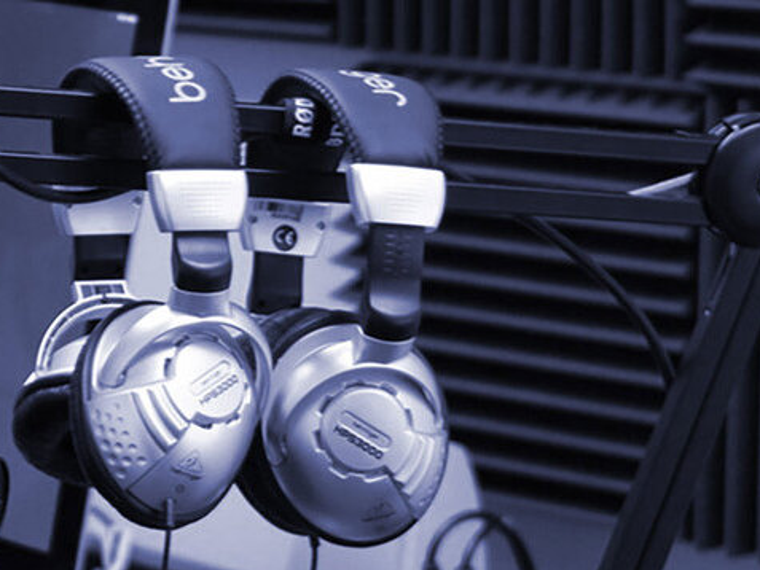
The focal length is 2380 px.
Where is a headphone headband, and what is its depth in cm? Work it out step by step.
Position in the image: (380, 179)
Opposite edges: (354, 70), (415, 335)
Span in the image = sqrt((415 - 354)^2 + (335 - 70)^2) = 272 px
Physical span: about 11.3 cm
Depth = focal length * physical span / span in the image = 2380 * 11.3 / 272 = 98.9 cm
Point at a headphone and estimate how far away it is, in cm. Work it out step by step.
Position in the image: (137, 352)
Opposite edges: (141, 524), (169, 59)
Span in the image = sqrt((169 - 141)^2 + (524 - 59)^2) = 466 px
Physical span: about 19.0 cm
Depth = focal length * physical span / span in the image = 2380 * 19.0 / 466 = 97.0 cm
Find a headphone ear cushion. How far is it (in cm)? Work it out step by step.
Position in the image: (257, 457)
Opposite edges: (266, 519), (298, 308)
Span in the image = sqrt((298 - 266)^2 + (519 - 308)^2) = 213 px
Physical span: about 9.2 cm
Depth = focal length * physical span / span in the image = 2380 * 9.2 / 213 = 102.8 cm
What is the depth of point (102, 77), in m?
1.00
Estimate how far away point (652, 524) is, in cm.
117.6
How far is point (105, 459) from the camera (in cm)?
96.1
